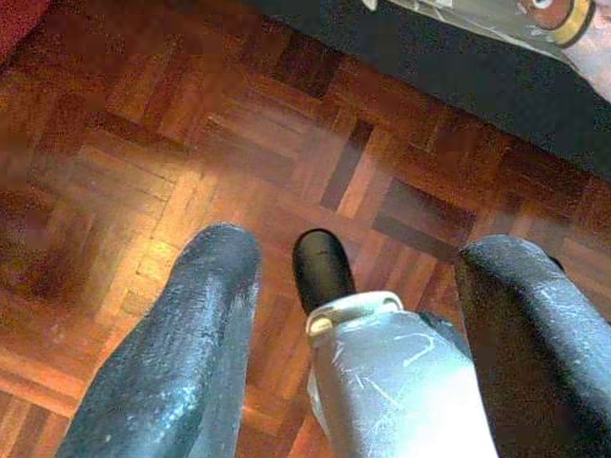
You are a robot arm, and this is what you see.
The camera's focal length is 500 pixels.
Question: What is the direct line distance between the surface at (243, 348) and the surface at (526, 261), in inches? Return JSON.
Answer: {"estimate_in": 2.0}

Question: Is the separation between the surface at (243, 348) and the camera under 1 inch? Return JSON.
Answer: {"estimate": false}

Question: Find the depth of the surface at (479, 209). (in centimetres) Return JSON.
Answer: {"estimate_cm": 68.1}

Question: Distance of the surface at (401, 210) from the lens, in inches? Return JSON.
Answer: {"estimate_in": 26.7}

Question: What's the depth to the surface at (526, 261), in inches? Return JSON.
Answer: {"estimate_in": 3.3}

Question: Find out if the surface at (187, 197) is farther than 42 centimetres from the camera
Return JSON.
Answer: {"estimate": true}

